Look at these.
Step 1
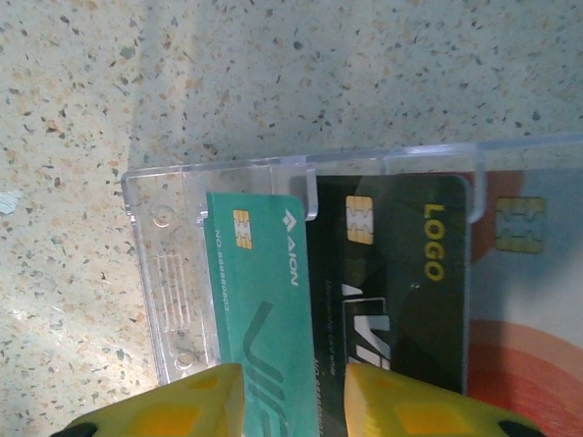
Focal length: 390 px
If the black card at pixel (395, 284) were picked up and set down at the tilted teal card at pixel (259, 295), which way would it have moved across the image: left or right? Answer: Left
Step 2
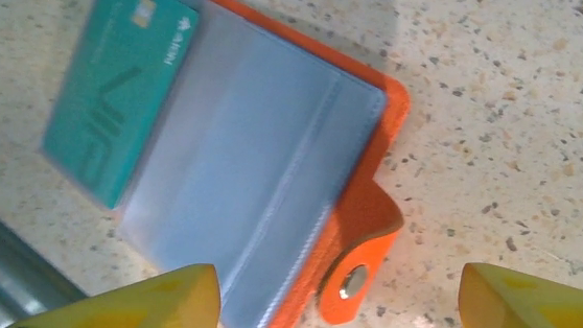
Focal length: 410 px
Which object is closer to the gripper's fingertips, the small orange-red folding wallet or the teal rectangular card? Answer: The small orange-red folding wallet
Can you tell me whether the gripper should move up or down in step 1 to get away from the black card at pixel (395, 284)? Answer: Down
